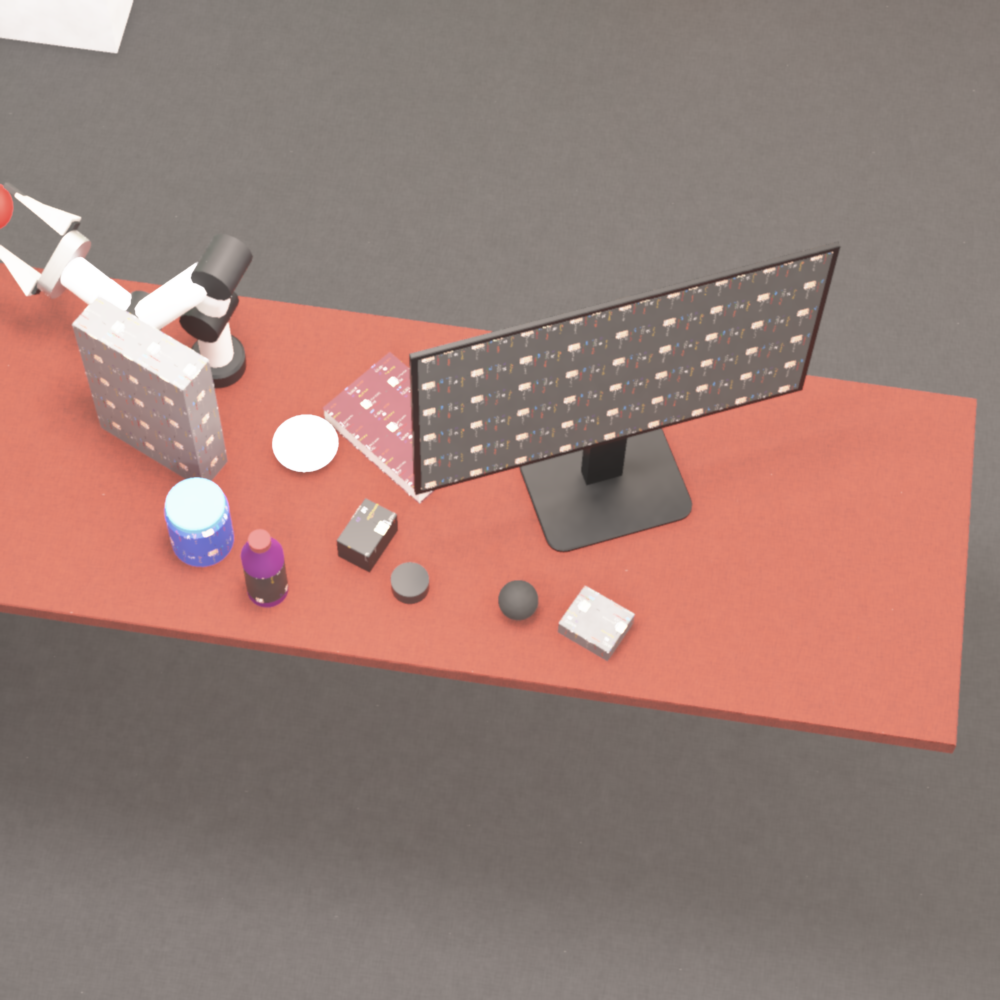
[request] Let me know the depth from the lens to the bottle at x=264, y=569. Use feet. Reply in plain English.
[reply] About 9.8 ft from the camera.
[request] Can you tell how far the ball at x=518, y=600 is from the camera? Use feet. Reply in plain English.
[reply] 10.0 ft.
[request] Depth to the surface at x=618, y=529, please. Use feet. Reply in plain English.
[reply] About 10.3 ft.
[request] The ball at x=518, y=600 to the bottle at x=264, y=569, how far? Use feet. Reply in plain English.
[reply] roughly 1.1 ft
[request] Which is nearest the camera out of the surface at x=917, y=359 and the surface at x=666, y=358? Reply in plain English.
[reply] The surface at x=666, y=358 is nearer.
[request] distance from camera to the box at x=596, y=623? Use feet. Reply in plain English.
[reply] The box at x=596, y=623 sits about 10.0 ft away.
